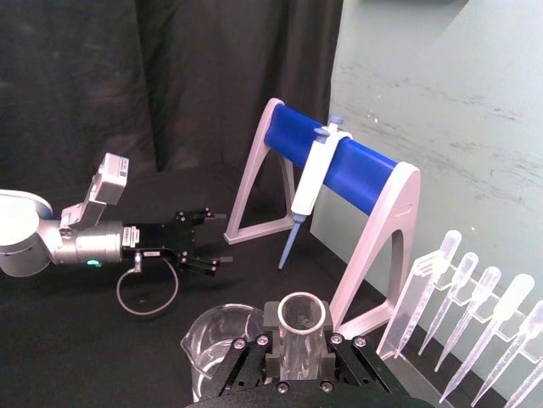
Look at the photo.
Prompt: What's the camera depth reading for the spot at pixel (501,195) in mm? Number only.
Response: 653

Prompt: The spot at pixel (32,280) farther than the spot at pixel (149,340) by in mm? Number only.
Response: 69

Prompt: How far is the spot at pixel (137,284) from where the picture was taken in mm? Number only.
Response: 539

